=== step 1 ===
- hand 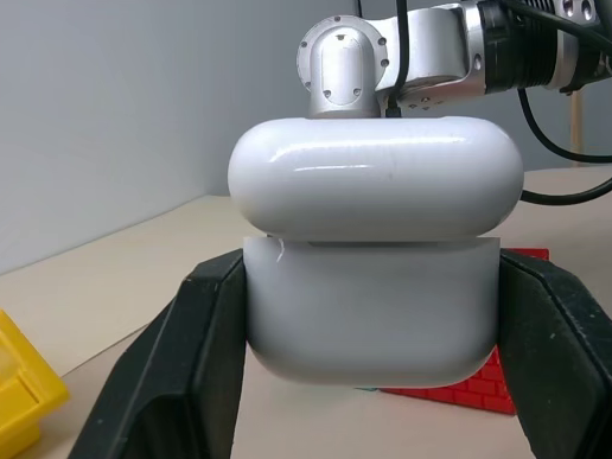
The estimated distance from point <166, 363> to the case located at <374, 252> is 4 cm.
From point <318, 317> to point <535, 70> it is 27 cm.
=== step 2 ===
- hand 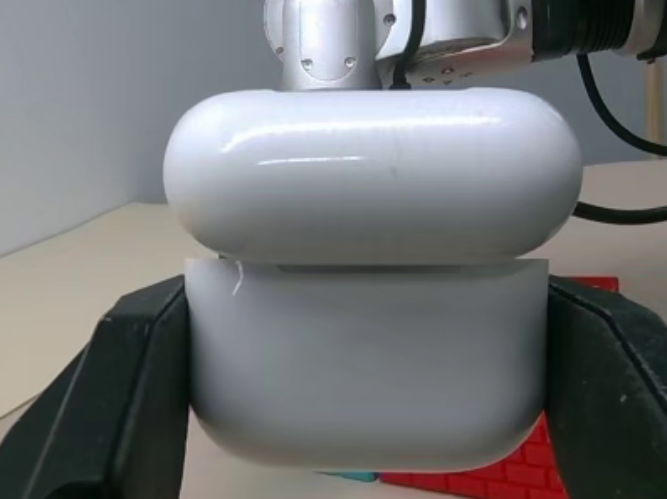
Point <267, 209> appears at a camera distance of 8 cm.
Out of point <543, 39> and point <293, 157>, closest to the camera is point <293, 157>.
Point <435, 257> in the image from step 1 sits 8 cm from the camera.
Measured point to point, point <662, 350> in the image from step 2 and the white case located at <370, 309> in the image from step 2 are 3 cm apart.
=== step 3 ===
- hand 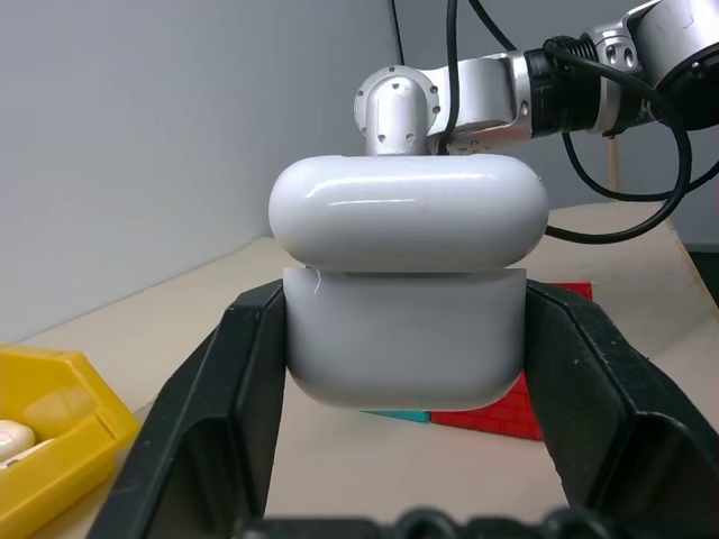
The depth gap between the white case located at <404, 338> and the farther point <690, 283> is 27 cm.
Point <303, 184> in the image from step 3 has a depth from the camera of 8 cm.
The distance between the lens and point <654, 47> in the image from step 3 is 26 cm.
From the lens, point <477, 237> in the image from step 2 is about 8 cm away.
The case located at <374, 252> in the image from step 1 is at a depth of 9 cm.
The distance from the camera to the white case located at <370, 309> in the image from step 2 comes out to 9 cm.
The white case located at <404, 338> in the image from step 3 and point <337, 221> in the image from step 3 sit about 3 cm from each other.
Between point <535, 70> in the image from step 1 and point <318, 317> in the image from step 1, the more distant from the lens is point <535, 70> in the image from step 1.
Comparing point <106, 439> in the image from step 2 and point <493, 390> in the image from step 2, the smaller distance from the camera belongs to point <106, 439> in the image from step 2.
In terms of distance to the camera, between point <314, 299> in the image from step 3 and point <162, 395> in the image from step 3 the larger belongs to point <314, 299> in the image from step 3.
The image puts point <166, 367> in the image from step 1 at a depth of 6 cm.
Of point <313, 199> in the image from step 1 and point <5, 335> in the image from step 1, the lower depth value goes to point <313, 199> in the image from step 1.
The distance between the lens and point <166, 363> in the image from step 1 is 6 cm.
